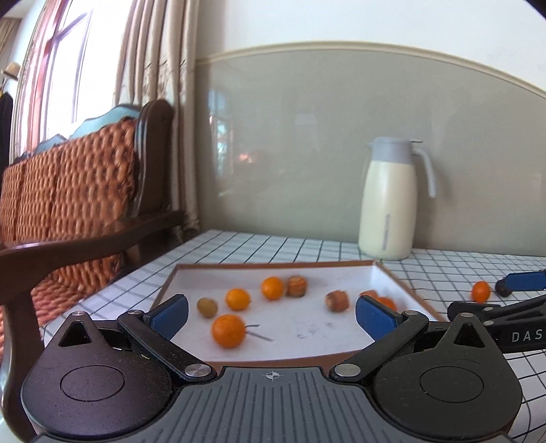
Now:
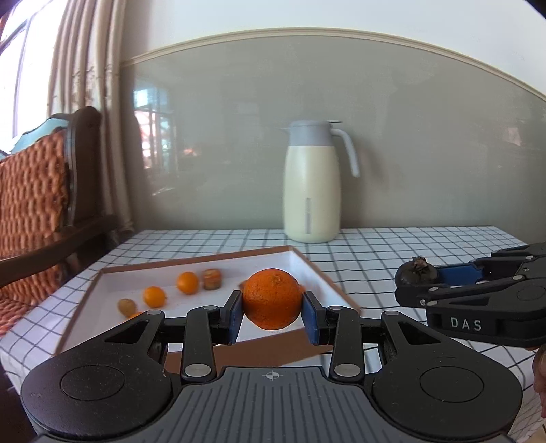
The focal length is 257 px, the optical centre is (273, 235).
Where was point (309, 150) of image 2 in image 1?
[391, 167]
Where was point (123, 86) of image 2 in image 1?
[198, 84]
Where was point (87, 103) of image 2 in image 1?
[159, 96]
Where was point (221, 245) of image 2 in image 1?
[296, 253]
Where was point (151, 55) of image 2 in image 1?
[226, 56]
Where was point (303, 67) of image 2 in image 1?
[382, 84]
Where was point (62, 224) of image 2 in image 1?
[126, 214]
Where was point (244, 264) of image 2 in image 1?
[328, 274]
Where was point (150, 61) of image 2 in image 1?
[227, 62]
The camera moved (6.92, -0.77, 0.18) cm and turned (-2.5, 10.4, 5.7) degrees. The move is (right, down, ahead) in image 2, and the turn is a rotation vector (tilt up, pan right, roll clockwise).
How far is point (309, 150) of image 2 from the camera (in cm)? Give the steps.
In image 1: (391, 167)
Lens distortion: too large to triangulate
Estimated depth ≈ 52.5 cm
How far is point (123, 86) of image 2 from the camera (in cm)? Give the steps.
In image 1: (198, 84)
Lens distortion: too large to triangulate
Estimated depth ≈ 61.7 cm
